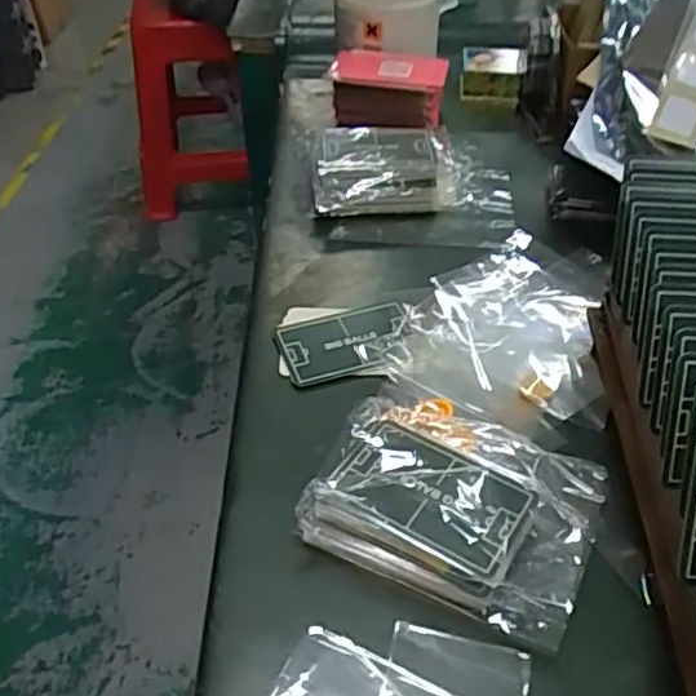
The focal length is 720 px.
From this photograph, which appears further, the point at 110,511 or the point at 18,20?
the point at 18,20

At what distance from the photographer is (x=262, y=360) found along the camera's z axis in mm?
426

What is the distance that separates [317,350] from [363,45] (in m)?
0.365

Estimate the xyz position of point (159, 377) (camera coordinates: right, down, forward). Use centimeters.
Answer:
(-38.6, 6.3, 149.6)

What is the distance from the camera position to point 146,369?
1.513 meters

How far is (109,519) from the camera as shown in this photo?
1.246 m

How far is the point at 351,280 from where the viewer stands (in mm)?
481

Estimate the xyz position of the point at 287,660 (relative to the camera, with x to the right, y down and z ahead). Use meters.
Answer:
(-0.025, 0.128, 0.288)

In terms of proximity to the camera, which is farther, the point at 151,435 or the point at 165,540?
the point at 151,435

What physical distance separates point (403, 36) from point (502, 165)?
159 mm

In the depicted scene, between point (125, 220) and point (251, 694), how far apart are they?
6.007ft

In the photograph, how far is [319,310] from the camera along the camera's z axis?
0.459 m

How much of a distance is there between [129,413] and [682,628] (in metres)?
1.291

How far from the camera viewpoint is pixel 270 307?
18.10 inches

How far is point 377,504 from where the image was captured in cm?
31.3

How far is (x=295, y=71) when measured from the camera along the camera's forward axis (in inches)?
30.01

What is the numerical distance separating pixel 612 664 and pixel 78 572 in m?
1.060

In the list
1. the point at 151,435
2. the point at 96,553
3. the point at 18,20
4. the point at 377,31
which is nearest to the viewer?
the point at 377,31

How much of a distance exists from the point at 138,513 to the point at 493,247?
3.161 feet

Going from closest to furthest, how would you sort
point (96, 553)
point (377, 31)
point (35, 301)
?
point (377, 31)
point (96, 553)
point (35, 301)

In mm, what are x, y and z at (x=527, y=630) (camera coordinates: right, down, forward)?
(76, 119, 295)

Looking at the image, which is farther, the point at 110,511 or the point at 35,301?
the point at 35,301

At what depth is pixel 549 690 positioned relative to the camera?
0.280m
